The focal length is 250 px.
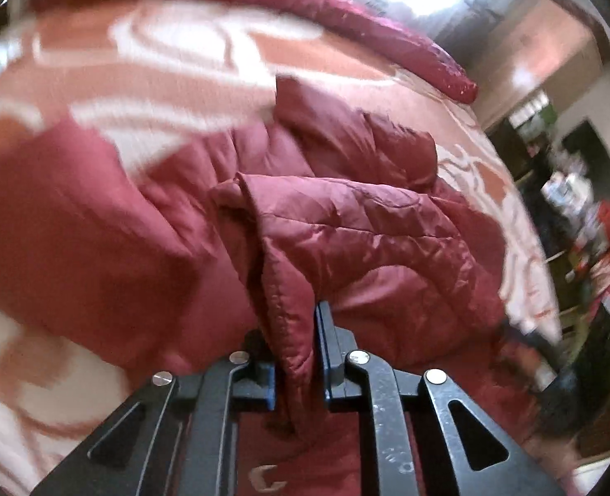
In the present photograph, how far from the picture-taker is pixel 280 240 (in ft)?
0.331

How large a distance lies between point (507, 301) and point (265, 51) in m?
0.681

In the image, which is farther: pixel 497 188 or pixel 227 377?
pixel 497 188

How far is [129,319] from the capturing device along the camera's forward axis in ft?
0.397

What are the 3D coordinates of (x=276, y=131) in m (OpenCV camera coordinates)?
(-0.029, -0.122, 0.245)

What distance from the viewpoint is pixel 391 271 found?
0.509 ft

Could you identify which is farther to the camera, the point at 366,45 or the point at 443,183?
the point at 366,45

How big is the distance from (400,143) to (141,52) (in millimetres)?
425

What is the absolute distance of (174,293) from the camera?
0.137 metres

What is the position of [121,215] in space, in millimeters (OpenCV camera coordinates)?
(-103, -18, 115)

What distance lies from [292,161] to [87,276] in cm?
19.5

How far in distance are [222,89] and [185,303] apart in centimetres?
28.5

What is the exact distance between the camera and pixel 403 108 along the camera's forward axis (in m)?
0.479

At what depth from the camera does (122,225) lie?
11.5 cm

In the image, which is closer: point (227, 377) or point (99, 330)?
point (227, 377)

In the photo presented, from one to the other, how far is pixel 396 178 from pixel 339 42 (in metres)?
0.532

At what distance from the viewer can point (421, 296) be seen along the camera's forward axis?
168mm

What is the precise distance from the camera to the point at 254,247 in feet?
0.329

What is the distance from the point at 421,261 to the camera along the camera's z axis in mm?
163

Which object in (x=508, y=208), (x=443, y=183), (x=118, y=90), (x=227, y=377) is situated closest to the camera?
(x=227, y=377)

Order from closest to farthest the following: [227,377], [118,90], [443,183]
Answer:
1. [227,377]
2. [118,90]
3. [443,183]

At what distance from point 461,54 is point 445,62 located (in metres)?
1.317

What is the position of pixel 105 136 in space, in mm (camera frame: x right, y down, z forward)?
(-213, -120, 189)
